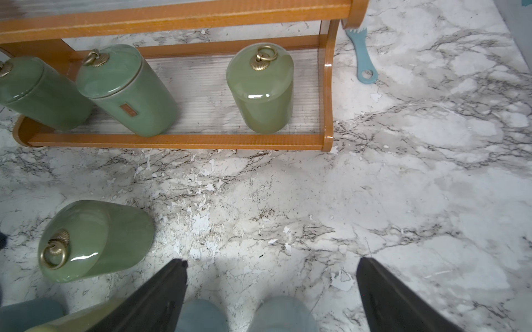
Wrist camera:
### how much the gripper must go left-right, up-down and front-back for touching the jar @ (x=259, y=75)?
Left 1.0 centimetres, then up 7.9 centimetres, then forward 15.0 centimetres.

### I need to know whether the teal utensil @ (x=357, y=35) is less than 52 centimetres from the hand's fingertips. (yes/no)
Yes.

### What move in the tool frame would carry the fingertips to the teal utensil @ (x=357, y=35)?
Right 15.3 centimetres, then up 13.1 centimetres, then forward 32.0 centimetres.

